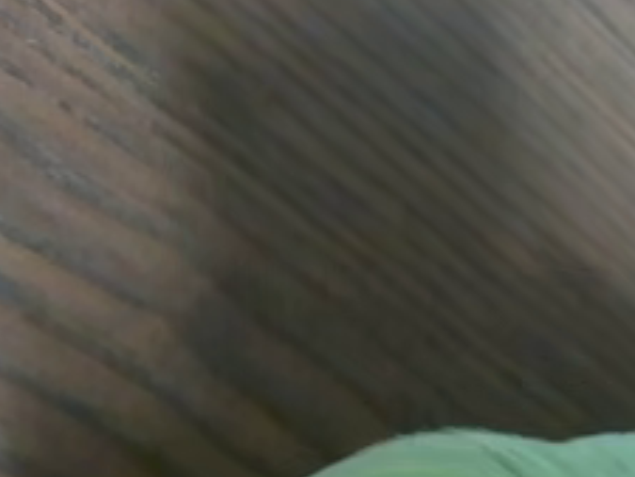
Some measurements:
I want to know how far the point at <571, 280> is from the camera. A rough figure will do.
It's roughly 212 mm from the lens.
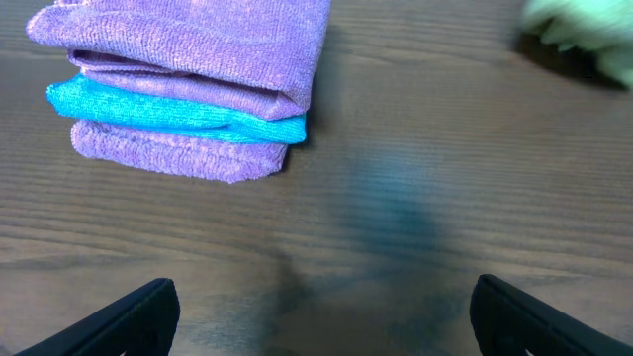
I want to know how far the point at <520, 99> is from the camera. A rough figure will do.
It's roughly 255 mm from the lens.
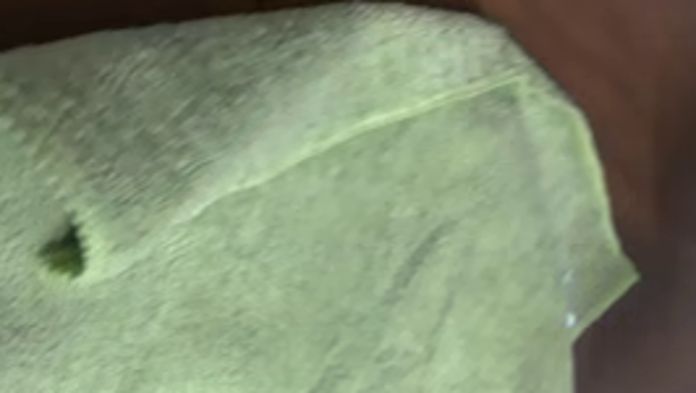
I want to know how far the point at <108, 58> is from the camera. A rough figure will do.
It's roughly 159 mm from the lens.
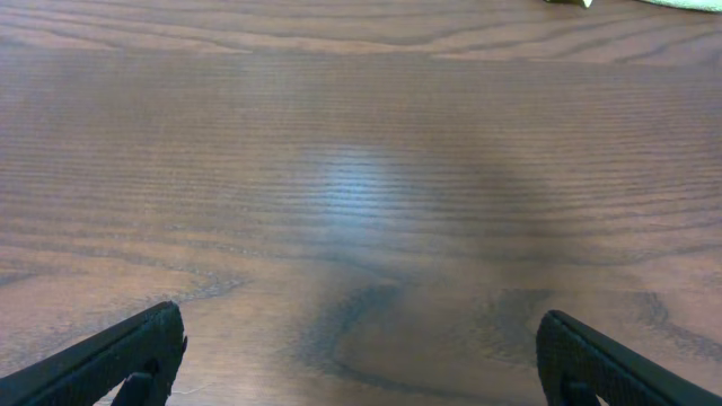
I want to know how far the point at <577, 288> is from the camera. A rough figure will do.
It's roughly 191 mm from the lens.
